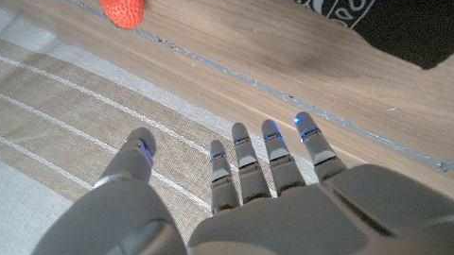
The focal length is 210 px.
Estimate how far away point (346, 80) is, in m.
0.193
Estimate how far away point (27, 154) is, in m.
0.623
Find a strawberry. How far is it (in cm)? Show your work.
Pixel: (121, 1)
Edges: (99, 1), (144, 1)
Span in pixels = 144 - 99 = 45 px
Actual span ≈ 4.7 cm
Depth = focal length × actual span / span in pixels = 210 × 4.7 / 45 = 21.9 cm
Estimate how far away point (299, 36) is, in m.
0.173
